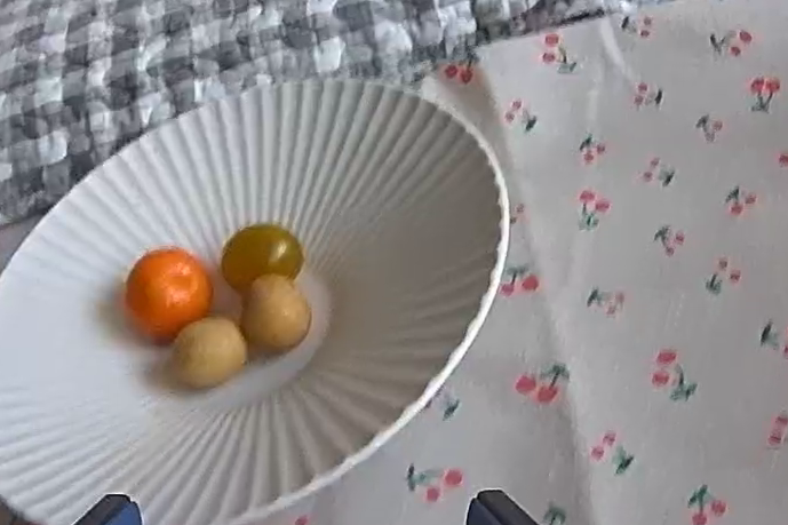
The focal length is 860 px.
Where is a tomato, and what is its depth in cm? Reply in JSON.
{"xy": [256, 251], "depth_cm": 32.3}
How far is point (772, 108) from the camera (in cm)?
28.9
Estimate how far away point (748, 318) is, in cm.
25.0
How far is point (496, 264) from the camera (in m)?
0.25
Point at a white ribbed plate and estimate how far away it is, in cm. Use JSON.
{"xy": [390, 193], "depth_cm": 31.9}
